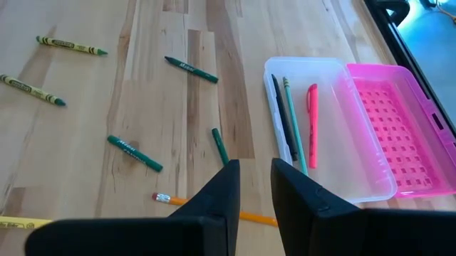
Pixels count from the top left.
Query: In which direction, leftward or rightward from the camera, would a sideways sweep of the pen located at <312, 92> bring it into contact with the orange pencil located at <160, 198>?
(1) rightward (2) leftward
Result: (2)
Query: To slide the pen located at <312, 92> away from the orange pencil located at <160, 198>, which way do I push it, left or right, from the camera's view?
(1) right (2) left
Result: (1)
